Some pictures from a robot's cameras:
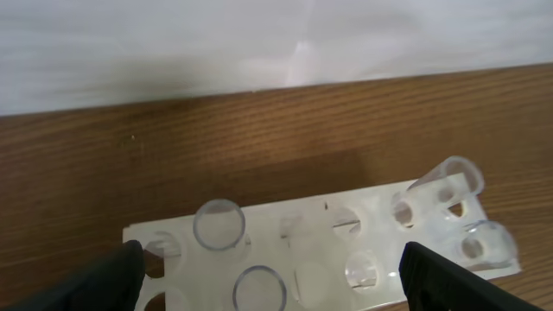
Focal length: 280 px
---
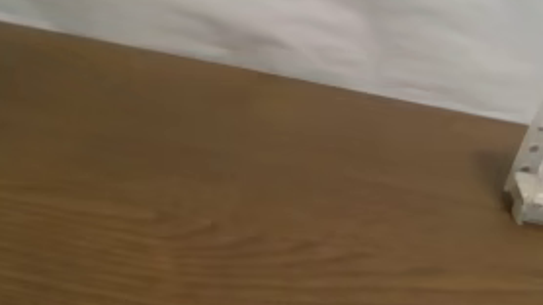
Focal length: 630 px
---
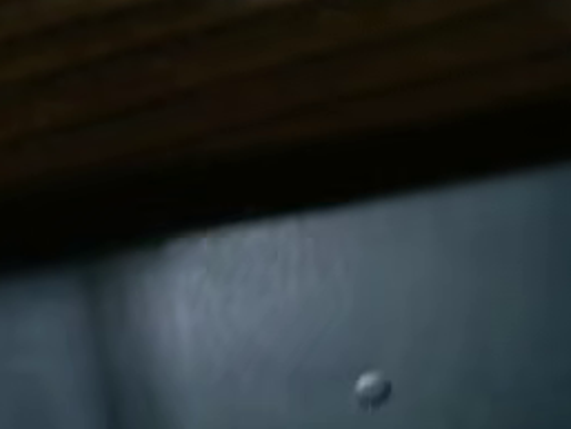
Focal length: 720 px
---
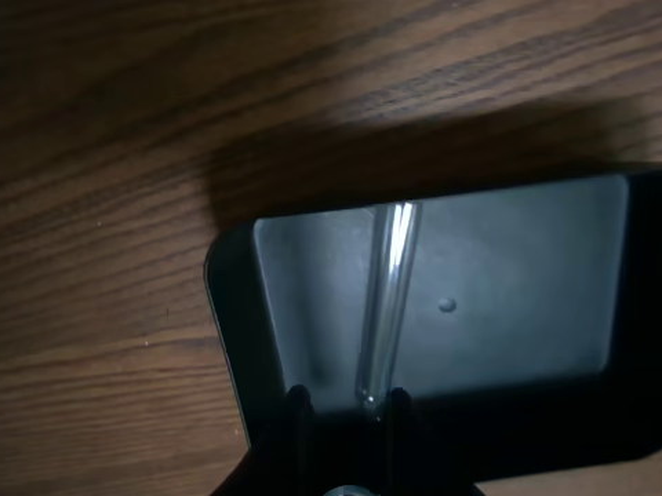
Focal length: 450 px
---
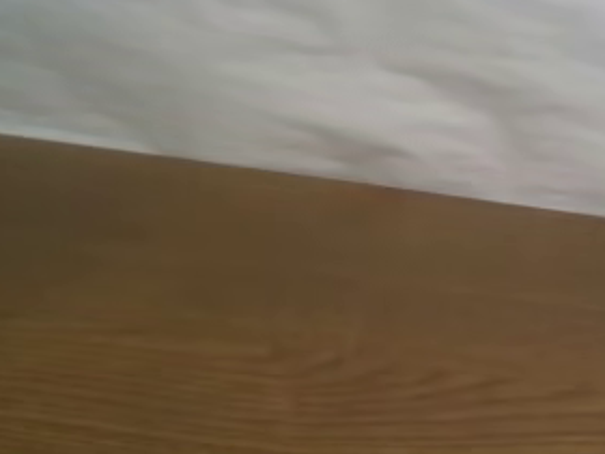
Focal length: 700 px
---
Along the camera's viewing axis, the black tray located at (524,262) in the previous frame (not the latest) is 0.195 metres out.
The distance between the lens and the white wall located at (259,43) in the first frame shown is 0.230 metres.
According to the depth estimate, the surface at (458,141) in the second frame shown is 0.578 metres from the camera.
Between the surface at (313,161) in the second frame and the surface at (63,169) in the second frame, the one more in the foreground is the surface at (63,169) in the second frame.
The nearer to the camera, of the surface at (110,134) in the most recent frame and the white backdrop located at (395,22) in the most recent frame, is the white backdrop located at (395,22) in the most recent frame.
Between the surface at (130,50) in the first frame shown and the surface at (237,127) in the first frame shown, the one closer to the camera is the surface at (130,50) in the first frame shown.
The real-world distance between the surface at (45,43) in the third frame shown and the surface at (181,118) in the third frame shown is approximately 0.026 metres.
